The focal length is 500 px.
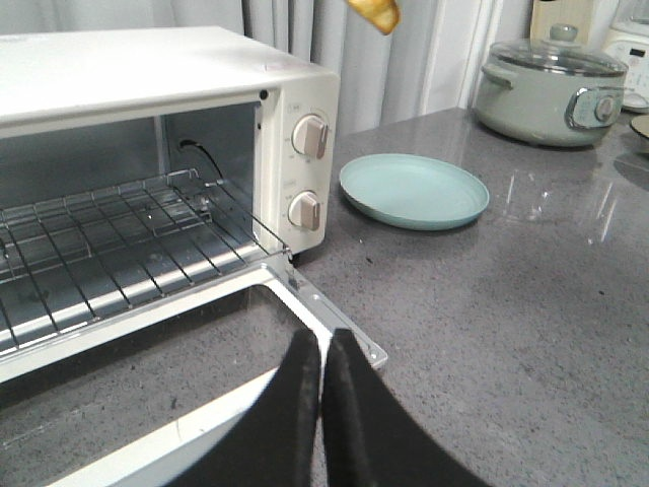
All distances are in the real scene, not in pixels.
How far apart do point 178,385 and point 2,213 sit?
24.5 cm

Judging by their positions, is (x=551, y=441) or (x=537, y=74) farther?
(x=537, y=74)

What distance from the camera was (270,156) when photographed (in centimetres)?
42.6

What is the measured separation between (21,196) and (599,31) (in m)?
1.20

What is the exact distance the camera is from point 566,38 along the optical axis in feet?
3.19

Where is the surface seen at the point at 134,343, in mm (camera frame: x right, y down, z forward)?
(-159, 100, 419)

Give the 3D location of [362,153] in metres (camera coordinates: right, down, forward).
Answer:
(0.060, -0.112, 0.800)

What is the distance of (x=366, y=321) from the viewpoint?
1.513 feet

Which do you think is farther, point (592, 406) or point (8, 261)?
point (8, 261)

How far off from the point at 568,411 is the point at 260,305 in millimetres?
270

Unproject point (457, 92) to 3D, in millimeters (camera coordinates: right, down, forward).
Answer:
(284, -280, 1075)

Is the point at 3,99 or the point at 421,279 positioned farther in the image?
the point at 421,279

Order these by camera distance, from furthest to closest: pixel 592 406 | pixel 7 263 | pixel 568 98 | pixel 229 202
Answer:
pixel 568 98
pixel 229 202
pixel 7 263
pixel 592 406

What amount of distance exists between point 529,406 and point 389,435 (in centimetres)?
37.0

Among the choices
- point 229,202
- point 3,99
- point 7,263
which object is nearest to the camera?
point 3,99

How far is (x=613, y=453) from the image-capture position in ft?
1.18

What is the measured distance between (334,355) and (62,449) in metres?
0.32

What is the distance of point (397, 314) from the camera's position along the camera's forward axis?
1.554 ft

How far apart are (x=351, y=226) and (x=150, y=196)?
9.14 inches

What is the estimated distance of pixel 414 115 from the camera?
102.5 cm

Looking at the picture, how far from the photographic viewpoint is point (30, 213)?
1.585 feet

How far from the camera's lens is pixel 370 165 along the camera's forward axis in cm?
71.8

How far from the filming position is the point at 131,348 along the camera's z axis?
1.357 ft
